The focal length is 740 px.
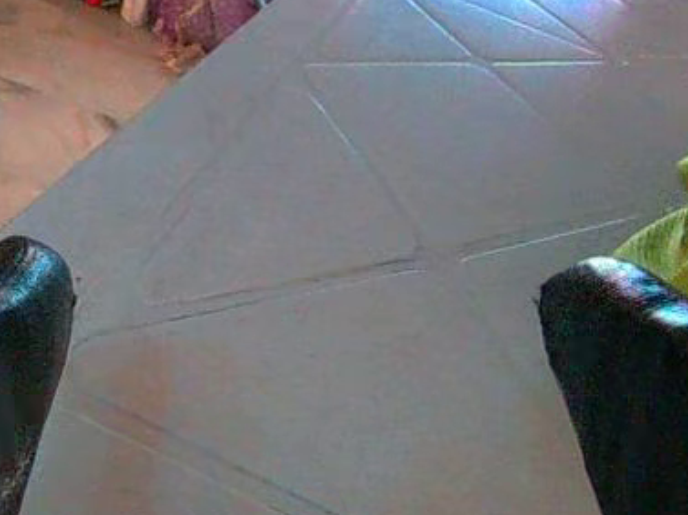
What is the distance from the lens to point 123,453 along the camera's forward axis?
0.130m

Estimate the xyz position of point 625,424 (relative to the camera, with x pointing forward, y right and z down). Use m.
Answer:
(0.087, 0.031, 0.019)

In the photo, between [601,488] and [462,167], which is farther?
[462,167]

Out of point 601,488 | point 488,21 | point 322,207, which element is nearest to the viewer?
point 601,488

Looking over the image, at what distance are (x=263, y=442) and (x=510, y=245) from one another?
0.114m

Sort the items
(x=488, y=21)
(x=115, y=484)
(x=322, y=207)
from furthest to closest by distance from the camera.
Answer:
(x=488, y=21)
(x=322, y=207)
(x=115, y=484)

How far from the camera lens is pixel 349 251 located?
19.8 centimetres

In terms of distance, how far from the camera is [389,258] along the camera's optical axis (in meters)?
0.202

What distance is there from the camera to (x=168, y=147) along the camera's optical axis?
20.3cm

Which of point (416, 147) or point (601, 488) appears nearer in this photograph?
point (601, 488)

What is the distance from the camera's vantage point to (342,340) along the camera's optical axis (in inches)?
6.72

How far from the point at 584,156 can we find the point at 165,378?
21.1cm

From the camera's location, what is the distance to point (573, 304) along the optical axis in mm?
99

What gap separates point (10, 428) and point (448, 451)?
3.95 inches

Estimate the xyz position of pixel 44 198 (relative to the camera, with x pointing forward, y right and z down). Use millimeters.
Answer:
(170, -72, -14)

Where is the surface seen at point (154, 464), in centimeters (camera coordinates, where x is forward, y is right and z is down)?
(13.1, -3.4, 3.7)

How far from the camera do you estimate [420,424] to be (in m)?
0.159

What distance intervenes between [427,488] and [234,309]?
0.182 ft

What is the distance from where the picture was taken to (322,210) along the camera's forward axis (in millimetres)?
208

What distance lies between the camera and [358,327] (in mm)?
176

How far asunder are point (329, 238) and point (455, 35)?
0.643 feet

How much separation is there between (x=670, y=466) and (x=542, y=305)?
0.114ft

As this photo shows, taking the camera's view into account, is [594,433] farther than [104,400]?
No
